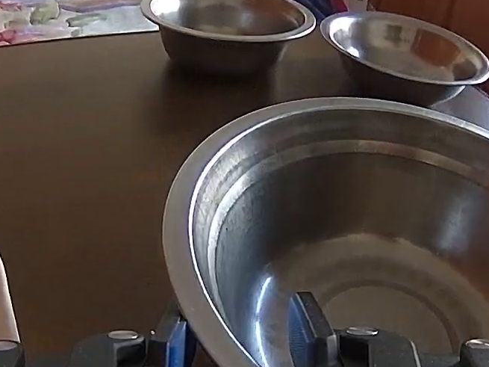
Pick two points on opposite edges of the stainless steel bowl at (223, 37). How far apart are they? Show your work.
Actual size ≈ 10.6 cm
Edge pixels: (159, 28), (310, 33)
Size in pixels = √((310 - 159)² + (33 - 28)²) = 151 px
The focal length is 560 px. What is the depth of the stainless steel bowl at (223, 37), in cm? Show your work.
Distance from the camera = focal length × actual size / size in pixels = 560 × 10.6 / 151 = 39.3 cm
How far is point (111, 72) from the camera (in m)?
0.395
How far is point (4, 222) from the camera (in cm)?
25.3
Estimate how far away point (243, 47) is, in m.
0.373
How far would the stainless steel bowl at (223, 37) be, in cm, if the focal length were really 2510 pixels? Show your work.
Distance from the camera = focal length × actual size / size in pixels = 2510 × 10.6 / 151 = 176.2 cm
